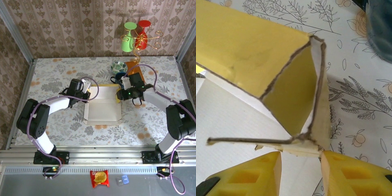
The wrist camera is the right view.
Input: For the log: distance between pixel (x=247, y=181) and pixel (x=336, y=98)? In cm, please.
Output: ~12.5 cm
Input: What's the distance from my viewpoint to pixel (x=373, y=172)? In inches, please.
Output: Somewhere near 2.5 in.
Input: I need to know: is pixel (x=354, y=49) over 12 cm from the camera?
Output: Yes
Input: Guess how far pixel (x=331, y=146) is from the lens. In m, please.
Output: About 0.167 m.
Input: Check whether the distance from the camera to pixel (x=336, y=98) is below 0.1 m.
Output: No
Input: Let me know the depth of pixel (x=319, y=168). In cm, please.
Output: The camera is 16.8 cm from pixel (x=319, y=168).
